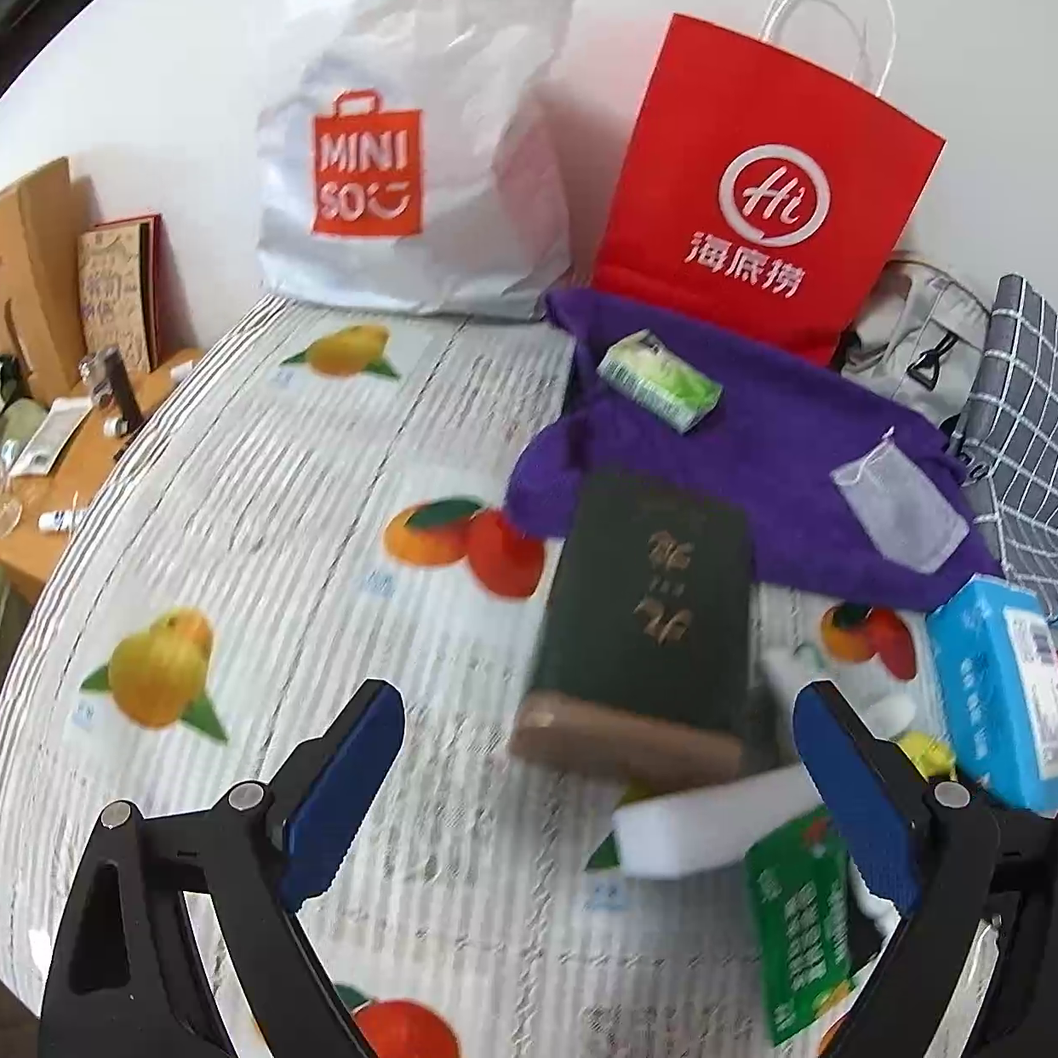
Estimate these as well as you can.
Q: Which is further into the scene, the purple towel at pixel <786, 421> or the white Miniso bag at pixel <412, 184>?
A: purple towel
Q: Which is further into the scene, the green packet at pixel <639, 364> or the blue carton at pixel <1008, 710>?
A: green packet
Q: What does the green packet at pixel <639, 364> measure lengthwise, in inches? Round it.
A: 3
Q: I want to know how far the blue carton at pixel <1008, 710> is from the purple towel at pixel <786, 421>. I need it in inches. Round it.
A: 11
